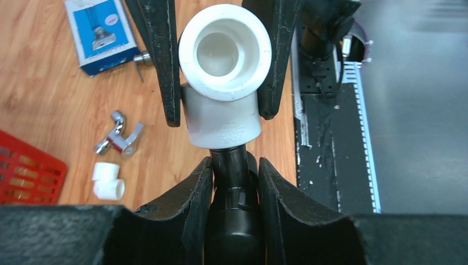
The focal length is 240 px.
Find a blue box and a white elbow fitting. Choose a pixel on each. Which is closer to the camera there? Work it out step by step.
Blue box: pixel (101, 30), depth ≈ 48.3 cm
White elbow fitting: pixel (224, 45), depth ≈ 10.5 cm
Depths: 10.5 < 48.3
Closer: white elbow fitting
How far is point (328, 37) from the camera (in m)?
0.386
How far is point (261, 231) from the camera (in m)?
0.105
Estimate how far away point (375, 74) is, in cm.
46.0
